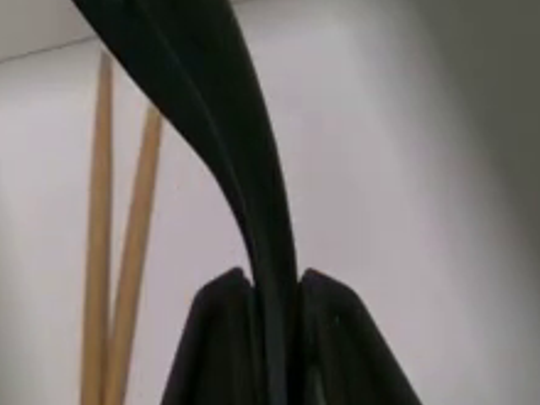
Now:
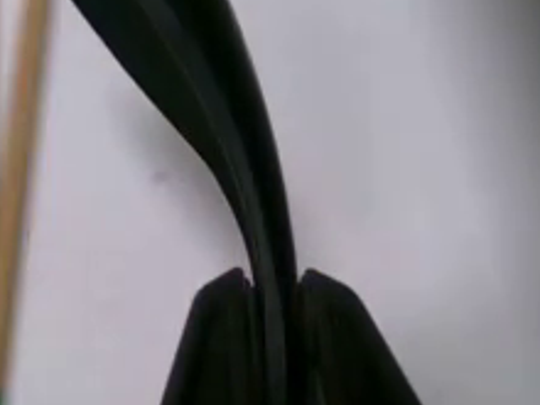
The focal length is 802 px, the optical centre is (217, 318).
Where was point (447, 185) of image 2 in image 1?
[441, 305]
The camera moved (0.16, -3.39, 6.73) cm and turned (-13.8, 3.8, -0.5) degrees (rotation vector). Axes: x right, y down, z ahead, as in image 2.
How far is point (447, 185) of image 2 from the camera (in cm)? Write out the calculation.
In image 1: (441, 305)
Lens distortion: small
Corrected for the turn = (441, 305) rotated by (13.8, -3.8, 0.5) degrees = (392, 111)
Parallax in y = 111 − 185 = -74 px
Pixels from centre = 111 − 318 = -207 px
Depth = (focal length × move down − pixels from centre × move ahead) ÷ parallax = (802 × (-3.39) − (-207) × 6.73) ÷ (-74) = (-2718.78 − (-1393.11)) ÷ (-74) = -1325.67 ÷ (-74) = 17.9 cm
